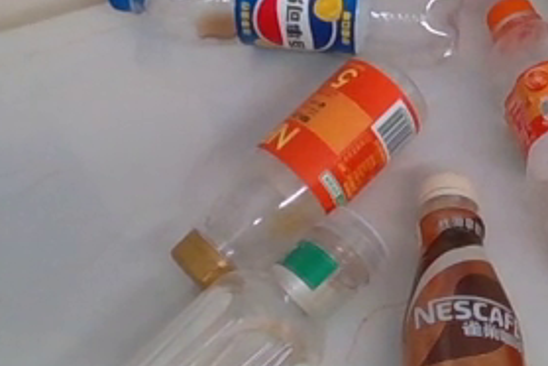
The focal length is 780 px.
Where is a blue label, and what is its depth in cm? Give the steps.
Pixel: (297, 6)
Opposite edges: (235, 1), (357, 11)
Size in the image = sqrt((357 - 235)^2 + (11 - 1)^2) = 122 px
Actual size: about 7.6 cm
Depth = focal length * actual size / size in the image = 780 * 7.6 / 122 = 48.6 cm
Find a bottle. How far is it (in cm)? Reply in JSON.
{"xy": [236, 355], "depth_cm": 36.2}
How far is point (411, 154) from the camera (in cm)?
46.6
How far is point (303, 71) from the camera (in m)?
0.508
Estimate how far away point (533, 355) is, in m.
0.391
